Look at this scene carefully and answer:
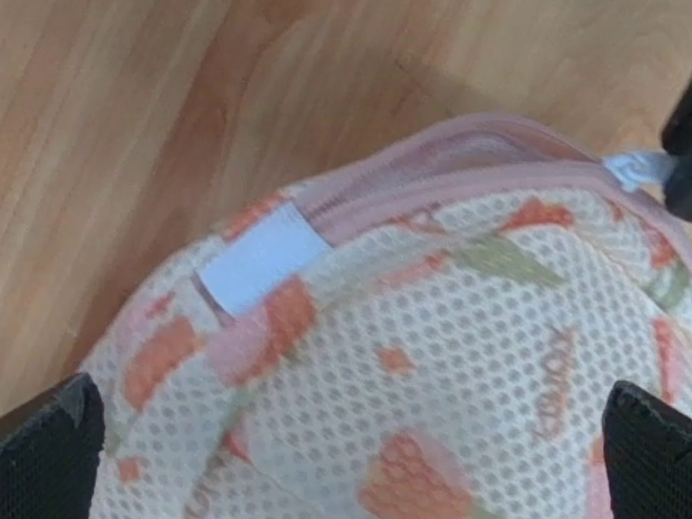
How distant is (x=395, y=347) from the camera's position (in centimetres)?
17.4

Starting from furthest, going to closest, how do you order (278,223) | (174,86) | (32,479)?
(174,86) → (278,223) → (32,479)

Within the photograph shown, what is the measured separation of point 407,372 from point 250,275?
0.114ft

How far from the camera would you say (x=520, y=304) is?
179mm

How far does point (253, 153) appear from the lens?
0.225m

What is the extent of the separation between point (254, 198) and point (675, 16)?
0.396ft

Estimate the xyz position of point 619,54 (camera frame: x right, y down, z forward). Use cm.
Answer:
(7.1, -5.3, 24.1)

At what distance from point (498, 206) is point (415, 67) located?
6.7 centimetres

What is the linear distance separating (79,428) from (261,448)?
0.046 meters

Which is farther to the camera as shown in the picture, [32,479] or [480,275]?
[480,275]

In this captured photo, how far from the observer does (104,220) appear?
219 millimetres

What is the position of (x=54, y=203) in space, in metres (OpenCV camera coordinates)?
(-0.068, -0.013, 0.217)

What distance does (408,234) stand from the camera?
0.175 meters

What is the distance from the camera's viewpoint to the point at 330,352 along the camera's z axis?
0.568 ft

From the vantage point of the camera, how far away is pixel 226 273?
0.171m

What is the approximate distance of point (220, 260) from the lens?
171 millimetres

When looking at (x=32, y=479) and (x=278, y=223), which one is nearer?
(x=32, y=479)

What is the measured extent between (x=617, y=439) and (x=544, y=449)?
0.042 m

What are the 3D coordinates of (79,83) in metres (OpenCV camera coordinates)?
(-0.062, -0.041, 0.218)

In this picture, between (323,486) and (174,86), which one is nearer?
(323,486)

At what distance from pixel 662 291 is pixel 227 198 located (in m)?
0.102

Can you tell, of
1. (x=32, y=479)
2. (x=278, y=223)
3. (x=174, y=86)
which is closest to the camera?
(x=32, y=479)

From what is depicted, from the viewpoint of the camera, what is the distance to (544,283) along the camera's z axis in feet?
0.591
